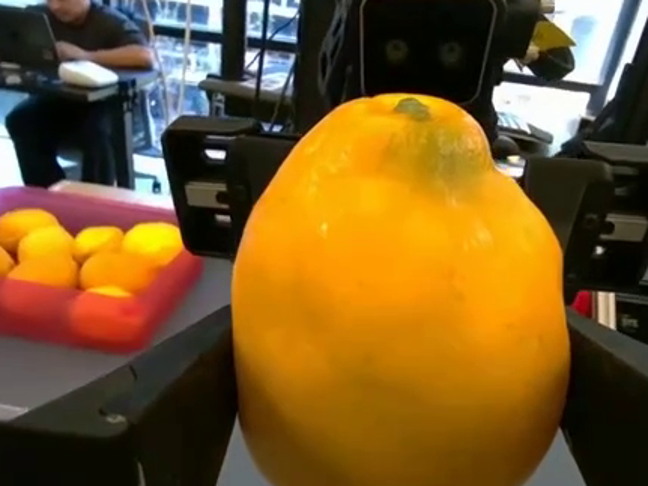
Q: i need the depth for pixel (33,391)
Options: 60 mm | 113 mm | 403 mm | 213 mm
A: 403 mm
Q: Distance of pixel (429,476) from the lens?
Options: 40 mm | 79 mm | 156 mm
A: 79 mm
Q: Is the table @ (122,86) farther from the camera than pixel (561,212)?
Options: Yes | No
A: Yes
